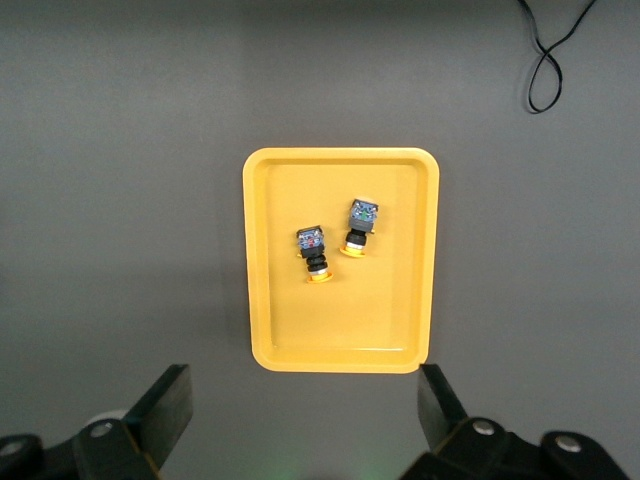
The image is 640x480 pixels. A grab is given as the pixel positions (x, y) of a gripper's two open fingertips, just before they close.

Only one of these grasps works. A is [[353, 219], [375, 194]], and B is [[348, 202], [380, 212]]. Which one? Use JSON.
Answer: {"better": "B", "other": "finger_hits_object"}

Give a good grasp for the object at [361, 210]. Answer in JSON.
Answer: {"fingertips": [[340, 222], [380, 231]]}

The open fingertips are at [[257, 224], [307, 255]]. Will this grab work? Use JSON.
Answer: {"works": false, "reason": "finger_hits_object"}

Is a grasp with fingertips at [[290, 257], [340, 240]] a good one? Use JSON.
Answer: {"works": true}

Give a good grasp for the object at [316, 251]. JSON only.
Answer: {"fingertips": [[297, 256], [332, 249]]}

